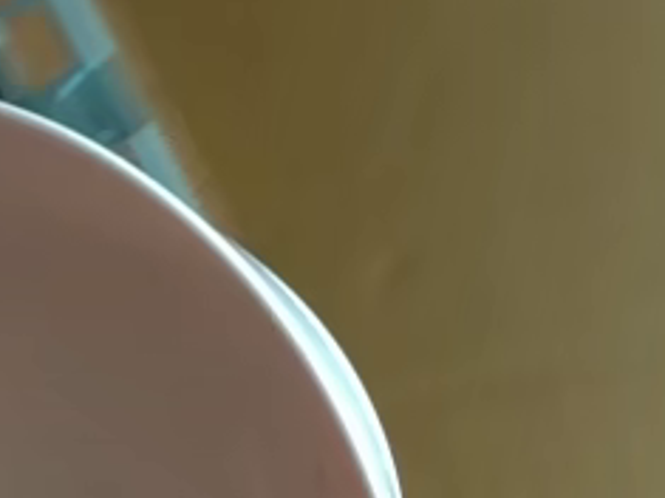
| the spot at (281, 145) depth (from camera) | 666 millimeters |
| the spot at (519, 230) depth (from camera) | 655 millimeters |
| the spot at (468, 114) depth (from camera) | 633 millimeters |
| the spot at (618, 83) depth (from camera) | 606 millimeters |
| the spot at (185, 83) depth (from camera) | 663 millimeters |
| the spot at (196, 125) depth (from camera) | 673 millimeters |
